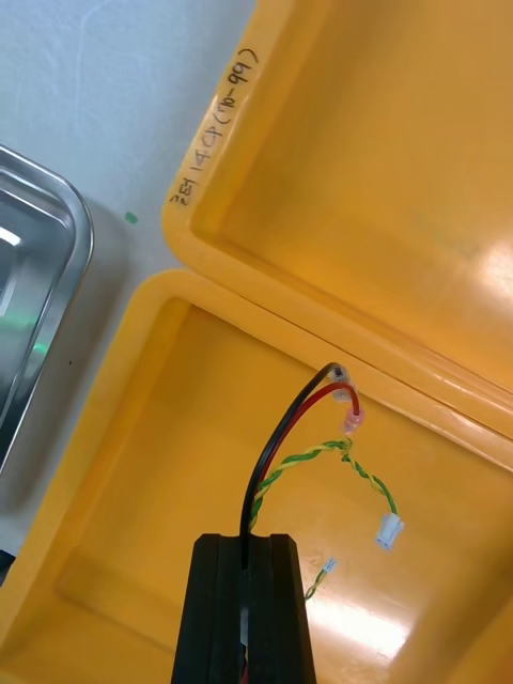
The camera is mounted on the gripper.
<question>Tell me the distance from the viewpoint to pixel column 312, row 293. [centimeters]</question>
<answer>24.7 centimeters</answer>
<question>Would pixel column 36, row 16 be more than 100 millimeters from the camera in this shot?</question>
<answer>yes</answer>
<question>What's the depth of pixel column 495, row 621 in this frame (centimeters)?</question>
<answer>31.1 centimeters</answer>
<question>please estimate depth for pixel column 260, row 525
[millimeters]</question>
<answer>310 millimeters</answer>
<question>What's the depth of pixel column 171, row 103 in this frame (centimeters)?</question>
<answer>26.5 centimeters</answer>
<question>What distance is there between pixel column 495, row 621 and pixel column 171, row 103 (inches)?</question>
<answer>17.0 inches</answer>
